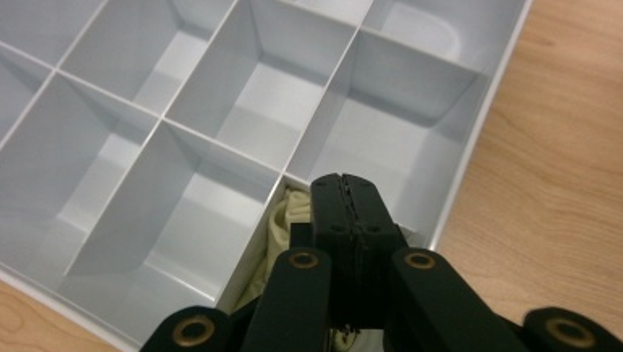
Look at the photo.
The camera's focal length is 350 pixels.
point (x=50, y=260)/point (x=422, y=92) farther from lens = point (x=422, y=92)
point (x=467, y=60) camera depth = 216 millimeters
depth of point (x=425, y=67) = 169 millimeters
point (x=89, y=275) depth = 151 millimeters
camera range to point (x=231, y=175) = 202 millimeters
